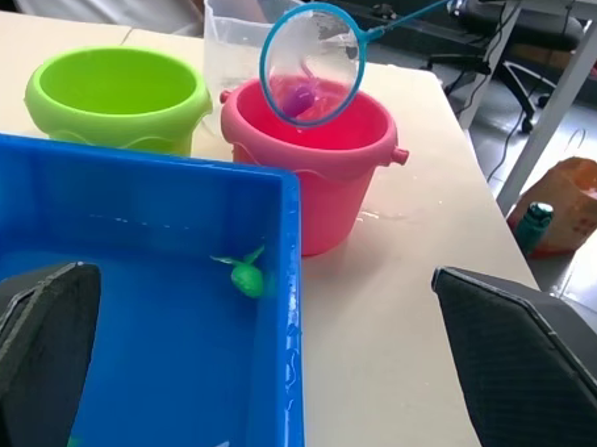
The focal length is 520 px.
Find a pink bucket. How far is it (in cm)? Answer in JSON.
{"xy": [334, 155], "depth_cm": 30.4}
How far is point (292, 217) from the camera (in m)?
0.278
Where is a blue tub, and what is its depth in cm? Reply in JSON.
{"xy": [191, 417], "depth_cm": 25.7}
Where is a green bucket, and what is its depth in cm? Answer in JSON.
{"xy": [138, 99], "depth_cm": 39.4}
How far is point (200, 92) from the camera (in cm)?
34.9
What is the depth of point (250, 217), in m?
0.311
